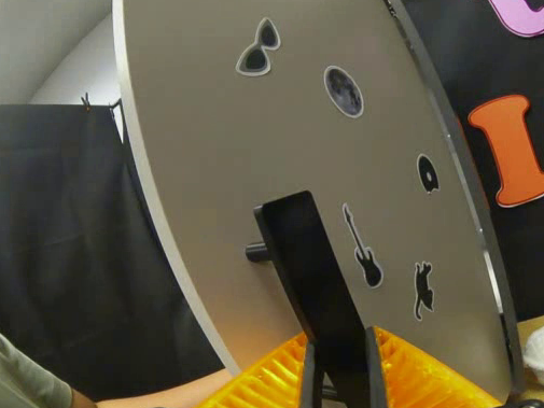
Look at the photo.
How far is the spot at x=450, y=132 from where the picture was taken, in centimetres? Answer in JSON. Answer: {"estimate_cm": 29.0}
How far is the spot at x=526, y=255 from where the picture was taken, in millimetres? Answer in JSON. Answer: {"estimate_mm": 522}
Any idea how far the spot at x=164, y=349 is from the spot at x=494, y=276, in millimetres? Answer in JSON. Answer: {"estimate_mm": 979}
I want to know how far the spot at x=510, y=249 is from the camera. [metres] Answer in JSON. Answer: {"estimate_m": 0.538}
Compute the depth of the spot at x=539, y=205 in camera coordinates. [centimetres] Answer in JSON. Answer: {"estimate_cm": 49.2}
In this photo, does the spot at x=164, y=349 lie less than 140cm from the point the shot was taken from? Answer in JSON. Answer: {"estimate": true}
